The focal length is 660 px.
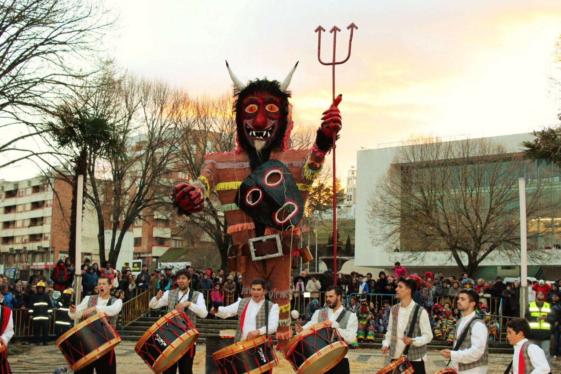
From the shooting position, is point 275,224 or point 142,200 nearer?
point 275,224

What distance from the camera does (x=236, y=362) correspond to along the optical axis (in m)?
7.54

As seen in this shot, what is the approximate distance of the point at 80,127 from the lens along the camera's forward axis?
49.1ft

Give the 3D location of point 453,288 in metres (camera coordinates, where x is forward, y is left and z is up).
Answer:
(17.02, -4.44, -2.61)

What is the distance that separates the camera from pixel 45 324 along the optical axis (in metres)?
15.2

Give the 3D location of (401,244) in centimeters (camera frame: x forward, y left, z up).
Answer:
(3869, -702, -334)

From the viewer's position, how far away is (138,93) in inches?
1200

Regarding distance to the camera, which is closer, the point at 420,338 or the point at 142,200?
the point at 420,338

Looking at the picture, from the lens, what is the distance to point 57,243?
58375mm

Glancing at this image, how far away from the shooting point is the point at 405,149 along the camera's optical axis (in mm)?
36375

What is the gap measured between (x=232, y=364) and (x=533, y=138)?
3166 cm

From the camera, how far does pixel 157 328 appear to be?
7.77 meters

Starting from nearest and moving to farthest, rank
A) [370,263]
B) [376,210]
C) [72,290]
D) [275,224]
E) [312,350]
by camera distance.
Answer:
[312,350]
[275,224]
[72,290]
[376,210]
[370,263]

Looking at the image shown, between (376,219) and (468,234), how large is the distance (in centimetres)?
680

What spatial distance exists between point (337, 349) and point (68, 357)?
10.3ft

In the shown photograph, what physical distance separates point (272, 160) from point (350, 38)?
2.19 meters

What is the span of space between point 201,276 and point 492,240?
18148 millimetres

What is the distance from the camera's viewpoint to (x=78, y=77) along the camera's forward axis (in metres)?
16.0

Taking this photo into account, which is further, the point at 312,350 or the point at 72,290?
the point at 72,290

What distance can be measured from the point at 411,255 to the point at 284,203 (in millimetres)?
28250

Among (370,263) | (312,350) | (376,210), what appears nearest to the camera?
(312,350)

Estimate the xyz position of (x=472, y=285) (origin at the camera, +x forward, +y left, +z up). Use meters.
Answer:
(17.56, -5.08, -2.60)

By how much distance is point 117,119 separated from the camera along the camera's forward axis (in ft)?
93.8
